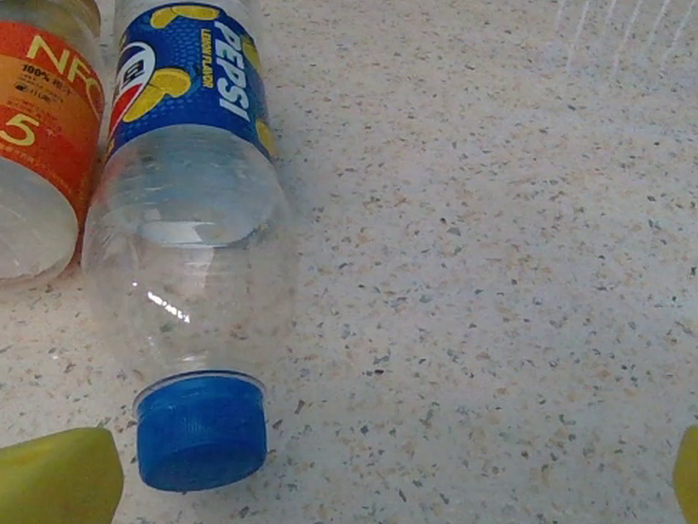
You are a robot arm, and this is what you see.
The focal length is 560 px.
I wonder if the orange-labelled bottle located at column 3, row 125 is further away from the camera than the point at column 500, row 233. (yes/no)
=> No
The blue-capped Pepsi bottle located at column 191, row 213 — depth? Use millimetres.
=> I'd estimate 159 millimetres.
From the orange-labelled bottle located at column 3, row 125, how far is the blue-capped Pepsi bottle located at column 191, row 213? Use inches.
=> About 2.9 inches apart.
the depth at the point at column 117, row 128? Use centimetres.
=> 18.4 centimetres or so.
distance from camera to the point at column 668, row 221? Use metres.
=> The point at column 668, row 221 sits about 0.227 metres away.
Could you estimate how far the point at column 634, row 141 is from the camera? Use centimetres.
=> About 25.8 centimetres from the camera.
